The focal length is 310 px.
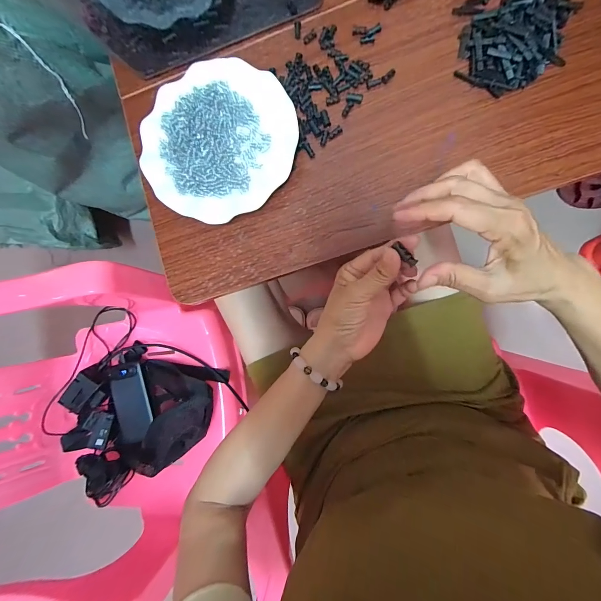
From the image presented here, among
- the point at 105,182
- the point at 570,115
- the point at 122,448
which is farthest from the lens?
the point at 105,182

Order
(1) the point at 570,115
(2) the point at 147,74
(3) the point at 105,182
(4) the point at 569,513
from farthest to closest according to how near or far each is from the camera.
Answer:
(3) the point at 105,182 > (2) the point at 147,74 > (1) the point at 570,115 > (4) the point at 569,513

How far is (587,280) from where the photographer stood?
0.25 meters

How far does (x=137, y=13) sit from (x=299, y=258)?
0.30 metres

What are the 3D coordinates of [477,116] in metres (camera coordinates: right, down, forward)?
(0.191, -0.199, 0.340)

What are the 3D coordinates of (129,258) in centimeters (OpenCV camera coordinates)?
(-51.3, -12.5, 94.5)

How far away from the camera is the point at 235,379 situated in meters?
0.60

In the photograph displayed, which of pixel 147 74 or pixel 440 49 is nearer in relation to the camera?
pixel 440 49

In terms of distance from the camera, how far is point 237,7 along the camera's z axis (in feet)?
1.14

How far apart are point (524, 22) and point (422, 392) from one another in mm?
432

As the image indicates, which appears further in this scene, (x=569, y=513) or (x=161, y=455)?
(x=161, y=455)

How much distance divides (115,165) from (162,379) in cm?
43.4

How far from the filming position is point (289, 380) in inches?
12.17

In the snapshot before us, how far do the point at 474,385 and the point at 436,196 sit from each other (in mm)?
282

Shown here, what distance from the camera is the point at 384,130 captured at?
35.6 cm

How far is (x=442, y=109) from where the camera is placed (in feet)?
1.13

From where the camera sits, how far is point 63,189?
2.083 ft

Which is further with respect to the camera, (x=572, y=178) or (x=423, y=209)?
(x=572, y=178)

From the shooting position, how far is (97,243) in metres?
0.75

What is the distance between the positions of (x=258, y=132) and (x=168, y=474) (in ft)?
1.95

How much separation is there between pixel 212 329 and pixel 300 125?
1.271 feet

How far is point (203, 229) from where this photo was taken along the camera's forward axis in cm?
37.9

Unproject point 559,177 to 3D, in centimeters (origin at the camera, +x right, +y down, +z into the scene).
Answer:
(27.1, -12.8, 32.9)
